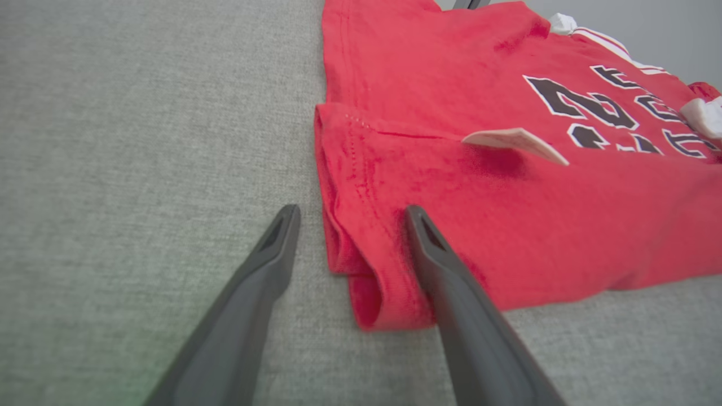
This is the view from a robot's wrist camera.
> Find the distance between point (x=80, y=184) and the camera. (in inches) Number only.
3.6
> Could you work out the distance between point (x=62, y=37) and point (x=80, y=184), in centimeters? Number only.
10.1
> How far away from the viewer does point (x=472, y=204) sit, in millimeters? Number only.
112
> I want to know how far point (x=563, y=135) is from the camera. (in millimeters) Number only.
157
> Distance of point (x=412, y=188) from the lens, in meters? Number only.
0.113
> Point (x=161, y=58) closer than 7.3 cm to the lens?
No.
